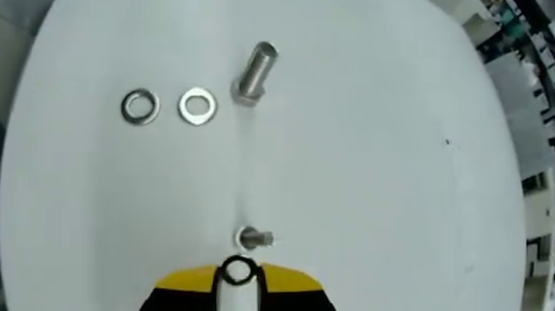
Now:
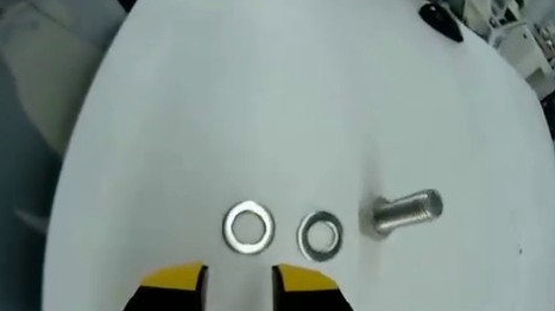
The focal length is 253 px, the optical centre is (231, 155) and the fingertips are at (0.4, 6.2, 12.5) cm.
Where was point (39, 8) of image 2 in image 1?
out of view
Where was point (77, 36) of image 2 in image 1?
[18, 25]
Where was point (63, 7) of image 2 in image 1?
[7, 3]
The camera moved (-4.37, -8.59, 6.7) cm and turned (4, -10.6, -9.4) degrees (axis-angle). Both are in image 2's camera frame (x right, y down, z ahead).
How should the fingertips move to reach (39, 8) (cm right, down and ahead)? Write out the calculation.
In image 1: out of view, so can't triangulate
Depth by eye ≈ 14.6 cm
Right of the camera ≈ -17.1 cm
Down from the camera ≈ -13.1 cm
From the fingertips = (right, down, depth) - fingertips = (-17.1, -13.1, 14.6) - (0.4, 6.2, 12.5) = (-17.5, -19.3, 2.1) cm
Is that point where the fingertips would close? no
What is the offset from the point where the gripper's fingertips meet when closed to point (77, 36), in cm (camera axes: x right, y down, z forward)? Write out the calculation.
In image 1: (18, 25)
Lens distortion: too large to triangulate
Depth by eye ≈ 19.3 cm
Right of the camera ≈ -15.0 cm
Down from the camera ≈ -11.7 cm
From the fingertips = (right, down, depth) - fingertips = (-15.0, -11.7, 19.3) - (0.4, 6.2, 12.5) = (-15.4, -17.9, 6.8) cm
Is that point where the fingertips would close? no
